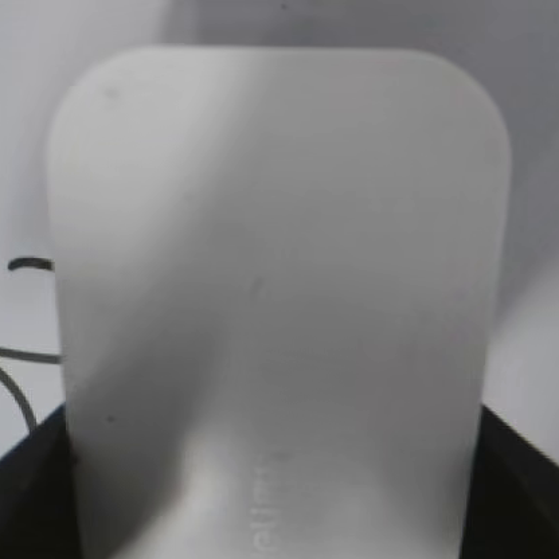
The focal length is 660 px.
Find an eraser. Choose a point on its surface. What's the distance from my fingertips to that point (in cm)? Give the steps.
Where the fingertips would meet: pixel (266, 436), depth ≈ 12.1 cm
Eraser: pixel (277, 337), depth ≈ 9.8 cm
Ahead = object depth − fingertip depth = 9.8 − 12.1 = -2.3 cm
Right of the fingertips ≈ 0.2 cm
Down from the fingertips ≈ -1.9 cm
Total distance = √(ahead² + right² + down²) = √((-2.3)² + 0.2² + (-1.9)²) = 3.0 cm
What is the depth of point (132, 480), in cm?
10.5
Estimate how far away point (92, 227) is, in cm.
9.4
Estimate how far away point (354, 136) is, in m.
0.090
